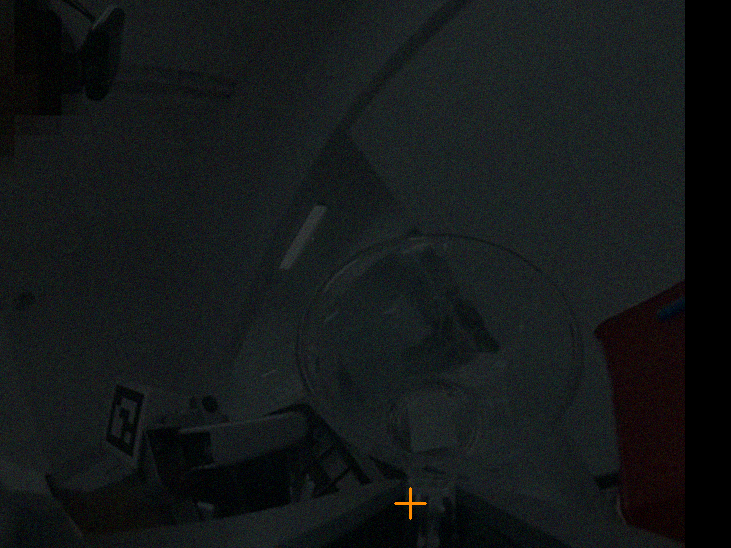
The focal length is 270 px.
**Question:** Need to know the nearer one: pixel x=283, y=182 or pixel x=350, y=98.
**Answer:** Pixel x=350, y=98

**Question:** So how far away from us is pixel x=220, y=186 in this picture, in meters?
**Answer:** About 2.39 meters

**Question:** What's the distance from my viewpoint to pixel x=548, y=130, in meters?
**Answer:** About 0.76 meters

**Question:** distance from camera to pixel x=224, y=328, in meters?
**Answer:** About 2.82 meters

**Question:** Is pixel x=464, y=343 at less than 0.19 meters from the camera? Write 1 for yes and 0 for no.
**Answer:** 1

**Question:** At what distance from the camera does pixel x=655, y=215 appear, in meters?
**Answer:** About 0.52 meters

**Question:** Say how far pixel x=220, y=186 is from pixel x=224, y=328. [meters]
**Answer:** About 1.35 meters

